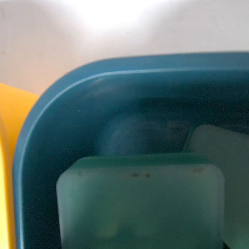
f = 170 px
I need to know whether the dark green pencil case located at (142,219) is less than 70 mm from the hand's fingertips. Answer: Yes
